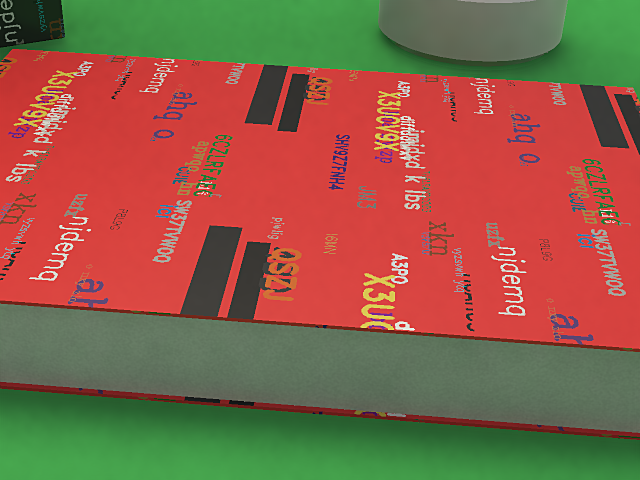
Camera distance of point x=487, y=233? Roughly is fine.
0.27 m
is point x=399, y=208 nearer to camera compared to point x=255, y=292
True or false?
false
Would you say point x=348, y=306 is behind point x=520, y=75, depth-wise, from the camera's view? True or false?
false
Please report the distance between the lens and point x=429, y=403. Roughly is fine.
0.25 m
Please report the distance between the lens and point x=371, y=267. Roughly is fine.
0.26 m
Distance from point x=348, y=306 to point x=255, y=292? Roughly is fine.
0.02 m
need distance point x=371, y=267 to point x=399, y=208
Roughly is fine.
0.03 m
